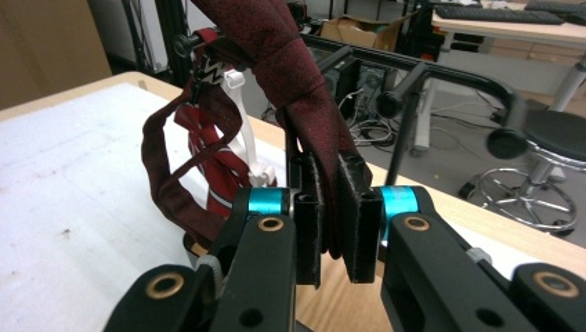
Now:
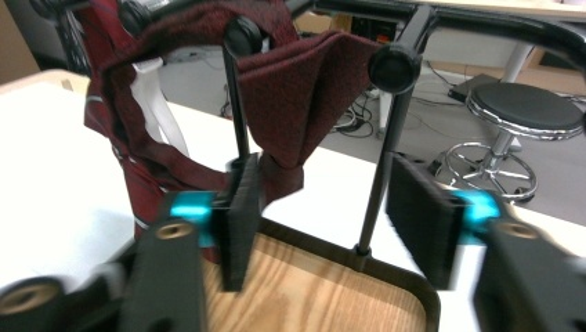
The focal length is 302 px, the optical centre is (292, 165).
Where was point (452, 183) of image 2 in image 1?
[484, 206]
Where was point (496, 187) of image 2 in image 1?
[531, 216]
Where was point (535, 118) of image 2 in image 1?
[577, 149]
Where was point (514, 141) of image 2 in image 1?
[556, 171]
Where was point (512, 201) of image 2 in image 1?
[547, 231]
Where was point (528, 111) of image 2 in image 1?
[571, 141]
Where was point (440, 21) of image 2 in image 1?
[431, 74]
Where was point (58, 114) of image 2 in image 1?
[137, 109]
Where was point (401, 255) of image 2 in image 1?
hidden
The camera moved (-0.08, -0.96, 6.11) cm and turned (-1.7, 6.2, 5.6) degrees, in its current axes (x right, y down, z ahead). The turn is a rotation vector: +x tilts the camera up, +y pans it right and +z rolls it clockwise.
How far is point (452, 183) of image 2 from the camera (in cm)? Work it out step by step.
In image 1: (484, 206)
Lens distortion: small
With the camera's turn undone = (484, 206) rotated by (1.7, -6.2, -5.6) degrees = (443, 179)
Disparity in x = 443 − 452 = -9 px, too small to triangulate
Depth by eye ≈ 118.1 cm
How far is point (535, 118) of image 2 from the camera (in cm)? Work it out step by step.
In image 1: (577, 149)
Lens distortion: small
With the camera's turn undone = (577, 149) rotated by (1.7, -6.2, -5.6) degrees = (519, 118)
Disparity in x = 519 − 535 = -16 px
Pixels from centre = 519 − 292 = 227 px
Depth = (focal length × move right − pixels from centre × move ahead) ÷ disparity = (302 × (-0.08) − 227 × 6.11) ÷ (-16) = (-24.16 − 1386.97) ÷ (-16) = -1411.13 ÷ (-16) = 88.2 cm
